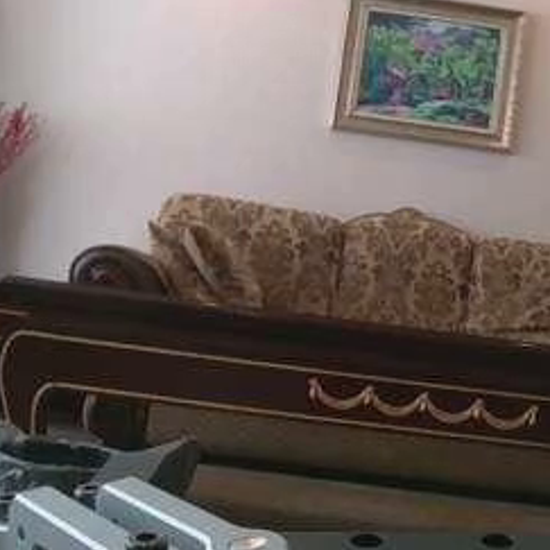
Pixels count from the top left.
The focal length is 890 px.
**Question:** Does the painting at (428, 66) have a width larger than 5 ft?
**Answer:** No.

